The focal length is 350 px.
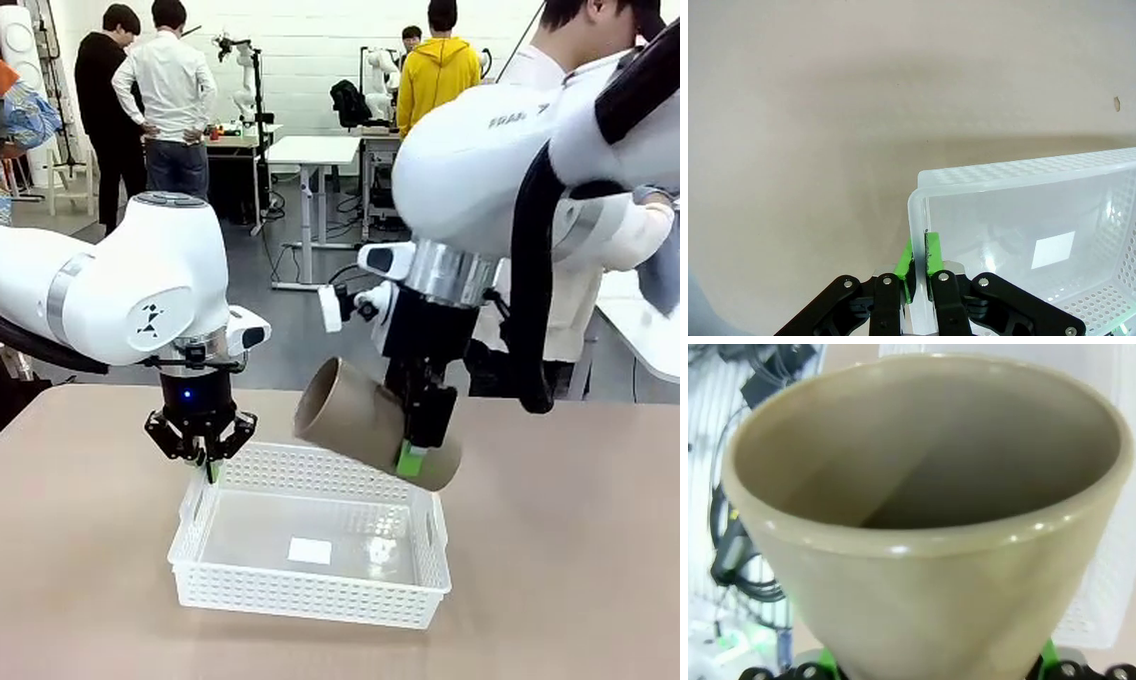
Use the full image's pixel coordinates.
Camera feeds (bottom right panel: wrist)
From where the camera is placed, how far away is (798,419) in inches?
3.79

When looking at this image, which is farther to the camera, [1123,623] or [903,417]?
[1123,623]

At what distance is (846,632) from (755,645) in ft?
2.027

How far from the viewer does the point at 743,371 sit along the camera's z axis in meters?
0.541

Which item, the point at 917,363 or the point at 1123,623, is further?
the point at 1123,623

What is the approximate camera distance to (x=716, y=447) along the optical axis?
568 mm

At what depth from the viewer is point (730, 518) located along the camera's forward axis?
51.9 centimetres

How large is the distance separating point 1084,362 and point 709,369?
0.645m

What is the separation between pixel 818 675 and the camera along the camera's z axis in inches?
3.72

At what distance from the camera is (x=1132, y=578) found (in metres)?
0.287

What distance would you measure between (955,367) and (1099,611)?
29.4cm

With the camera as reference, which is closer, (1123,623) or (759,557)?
(1123,623)

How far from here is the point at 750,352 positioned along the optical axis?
48.8cm

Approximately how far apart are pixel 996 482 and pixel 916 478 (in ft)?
0.094

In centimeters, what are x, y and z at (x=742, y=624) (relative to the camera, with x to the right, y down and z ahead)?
(-32.1, 20.6, 57.6)

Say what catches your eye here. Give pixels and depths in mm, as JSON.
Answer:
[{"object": "basket", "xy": [1117, 358], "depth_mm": 272}]

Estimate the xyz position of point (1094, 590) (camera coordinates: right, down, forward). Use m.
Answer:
(0.174, 0.076, 0.297)

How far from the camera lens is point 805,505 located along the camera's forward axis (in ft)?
0.341
